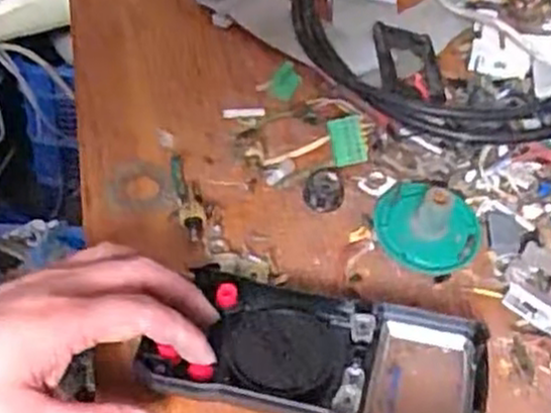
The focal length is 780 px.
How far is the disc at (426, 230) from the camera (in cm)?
49.0
